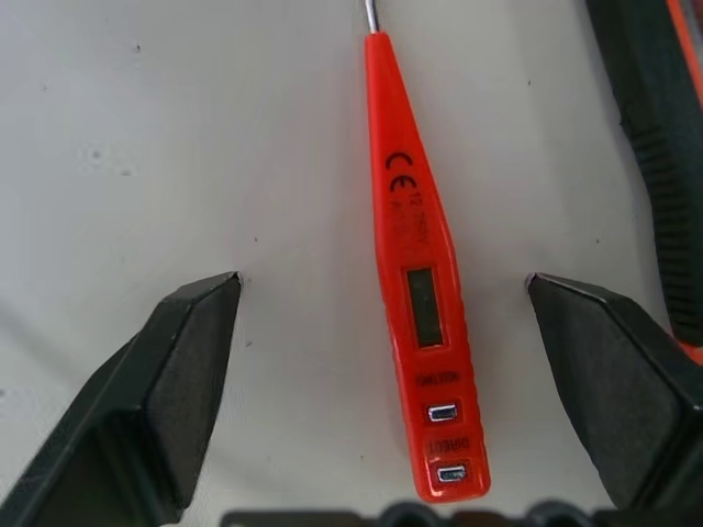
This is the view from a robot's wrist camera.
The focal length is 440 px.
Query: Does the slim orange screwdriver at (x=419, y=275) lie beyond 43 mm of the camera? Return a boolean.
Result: true
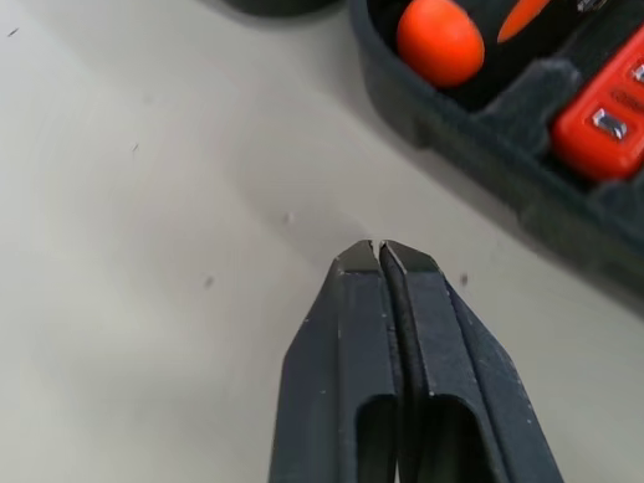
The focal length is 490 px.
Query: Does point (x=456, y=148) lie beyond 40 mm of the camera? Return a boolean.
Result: true
